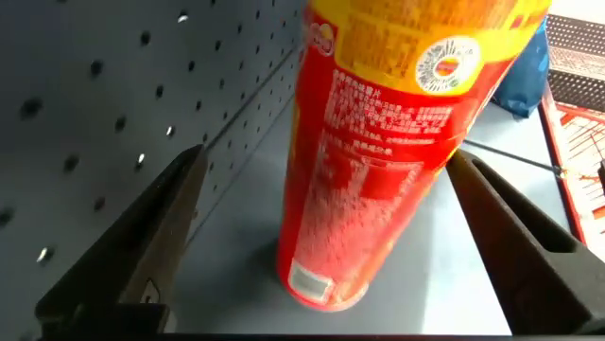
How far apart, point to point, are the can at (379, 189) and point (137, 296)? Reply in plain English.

My estimate is 7.9 cm.

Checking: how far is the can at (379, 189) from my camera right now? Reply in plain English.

It's roughly 10.9 cm from the lens.

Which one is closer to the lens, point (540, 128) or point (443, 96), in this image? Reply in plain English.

point (443, 96)

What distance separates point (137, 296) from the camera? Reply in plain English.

Depth: 7.2 cm.

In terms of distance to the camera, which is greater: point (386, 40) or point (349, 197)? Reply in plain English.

Point (349, 197) lies farther out.

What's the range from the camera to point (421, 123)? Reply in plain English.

It's 8.9 cm away.

